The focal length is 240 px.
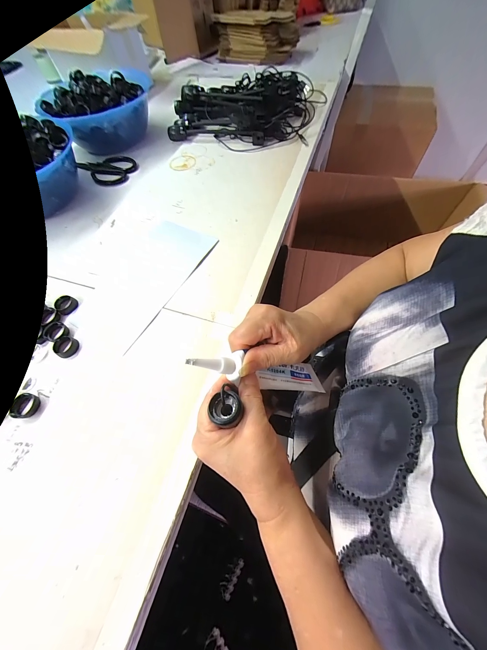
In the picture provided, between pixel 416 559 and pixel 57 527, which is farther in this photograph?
pixel 57 527

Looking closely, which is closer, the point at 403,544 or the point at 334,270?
the point at 403,544

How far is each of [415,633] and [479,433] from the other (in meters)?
0.115

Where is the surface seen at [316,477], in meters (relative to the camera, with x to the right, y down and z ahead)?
(0.079, 0.165, 0.260)

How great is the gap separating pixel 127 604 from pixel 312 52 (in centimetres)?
133.9

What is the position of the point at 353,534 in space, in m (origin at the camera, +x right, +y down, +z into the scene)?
(0.076, 0.145, 0.167)

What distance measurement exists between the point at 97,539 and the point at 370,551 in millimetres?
248

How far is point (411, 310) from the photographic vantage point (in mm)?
219

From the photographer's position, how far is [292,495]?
0.602ft

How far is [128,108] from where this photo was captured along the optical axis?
0.491m

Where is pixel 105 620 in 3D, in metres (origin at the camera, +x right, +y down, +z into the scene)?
(-0.117, 0.251, 0.204)

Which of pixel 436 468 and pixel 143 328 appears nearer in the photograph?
pixel 436 468

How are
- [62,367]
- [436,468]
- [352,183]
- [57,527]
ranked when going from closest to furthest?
[436,468]
[57,527]
[62,367]
[352,183]

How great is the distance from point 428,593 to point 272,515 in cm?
9.2

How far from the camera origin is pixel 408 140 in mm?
1080

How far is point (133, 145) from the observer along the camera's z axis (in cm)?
54.5

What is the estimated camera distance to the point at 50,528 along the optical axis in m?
0.239

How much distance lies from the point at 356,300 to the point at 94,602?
39.1cm

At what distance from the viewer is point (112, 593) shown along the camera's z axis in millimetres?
213

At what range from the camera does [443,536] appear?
5.10 inches

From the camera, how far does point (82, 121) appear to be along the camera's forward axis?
47.5 centimetres

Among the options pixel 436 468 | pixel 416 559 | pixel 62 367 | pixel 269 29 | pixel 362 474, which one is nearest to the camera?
pixel 416 559

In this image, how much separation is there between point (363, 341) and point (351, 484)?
0.415 ft
